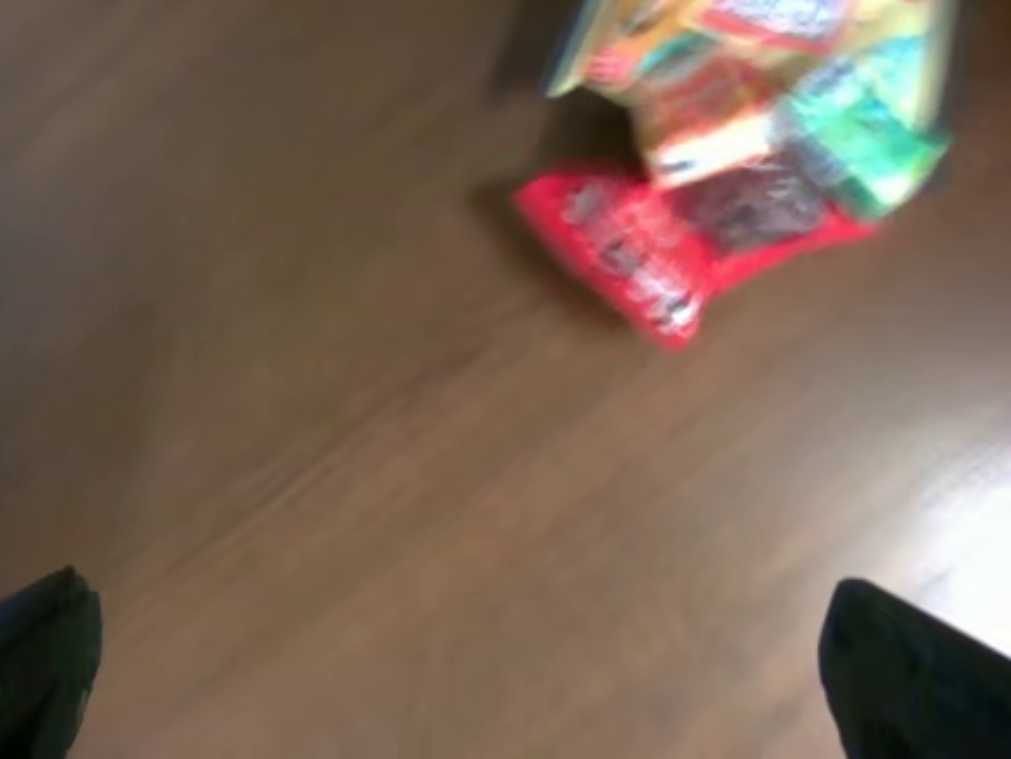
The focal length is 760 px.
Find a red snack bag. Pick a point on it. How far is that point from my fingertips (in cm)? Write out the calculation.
Where the fingertips would meet: pixel (455, 614), depth ≈ 9.5 cm
Red snack bag: pixel (611, 227), depth ≈ 38.9 cm
Forward = object depth − fingertip depth = 38.9 − 9.5 = 29.4 cm
Right of the fingertips ≈ 8.0 cm
Down from the fingertips ≈ -9.2 cm
Straight-line distance = √(forward² + right² + down²) = √(29.4² + 8.0² + (-9.2)²) = 31.8 cm
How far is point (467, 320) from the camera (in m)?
0.438
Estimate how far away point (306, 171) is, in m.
0.470
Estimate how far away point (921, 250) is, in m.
0.407
